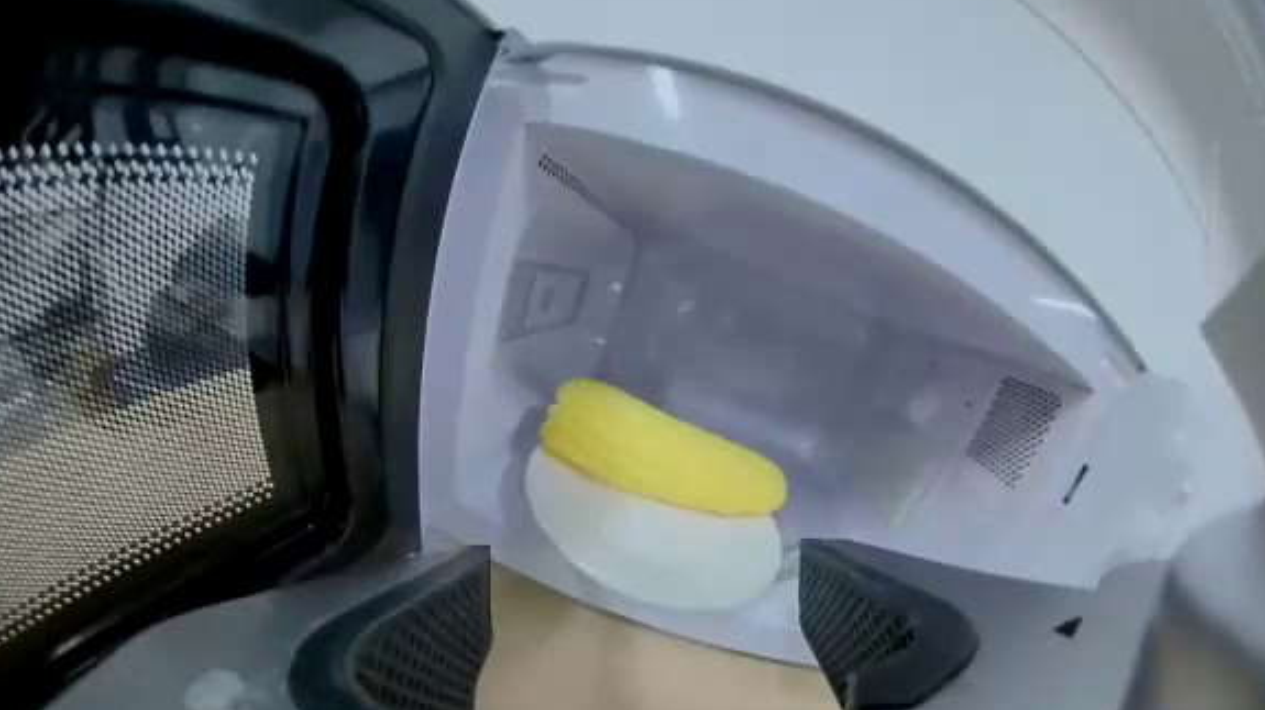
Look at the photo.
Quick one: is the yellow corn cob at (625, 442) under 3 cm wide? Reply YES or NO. NO.
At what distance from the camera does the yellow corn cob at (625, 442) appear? About 16.0 cm.
